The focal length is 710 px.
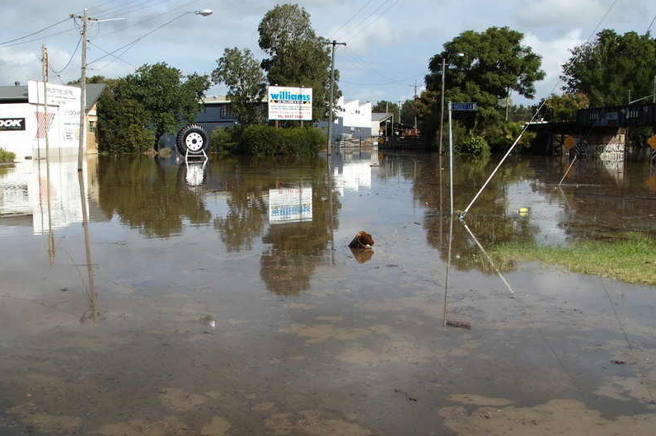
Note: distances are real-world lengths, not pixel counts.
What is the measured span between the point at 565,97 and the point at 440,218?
69.3m

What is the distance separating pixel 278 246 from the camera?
41.1ft

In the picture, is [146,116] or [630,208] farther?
[146,116]

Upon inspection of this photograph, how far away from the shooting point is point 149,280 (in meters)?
9.60

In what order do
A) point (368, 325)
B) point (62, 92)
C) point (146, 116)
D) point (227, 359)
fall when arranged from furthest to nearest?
point (146, 116)
point (62, 92)
point (368, 325)
point (227, 359)

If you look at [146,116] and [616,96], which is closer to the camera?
[146,116]

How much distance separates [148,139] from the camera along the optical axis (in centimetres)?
6388

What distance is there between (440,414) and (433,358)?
1.25 m

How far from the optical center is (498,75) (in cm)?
5888

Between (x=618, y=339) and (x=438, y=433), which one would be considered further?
(x=618, y=339)

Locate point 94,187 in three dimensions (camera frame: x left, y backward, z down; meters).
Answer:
(8.74, -26.02, -1.14)

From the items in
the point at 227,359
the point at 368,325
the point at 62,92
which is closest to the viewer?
the point at 227,359

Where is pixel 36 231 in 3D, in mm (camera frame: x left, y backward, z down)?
(6012, -14265, 270)

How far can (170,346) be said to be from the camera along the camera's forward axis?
670 cm

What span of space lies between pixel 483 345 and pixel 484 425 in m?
1.88

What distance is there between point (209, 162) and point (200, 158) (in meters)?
6.14

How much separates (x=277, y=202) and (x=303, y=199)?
1042mm

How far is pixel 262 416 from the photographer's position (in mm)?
5164

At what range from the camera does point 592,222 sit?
636 inches

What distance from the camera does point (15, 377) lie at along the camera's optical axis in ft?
19.0

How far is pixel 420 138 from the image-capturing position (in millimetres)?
76116

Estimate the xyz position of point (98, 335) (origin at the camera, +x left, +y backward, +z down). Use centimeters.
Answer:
(232, -702, 118)

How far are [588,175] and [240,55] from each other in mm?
40016
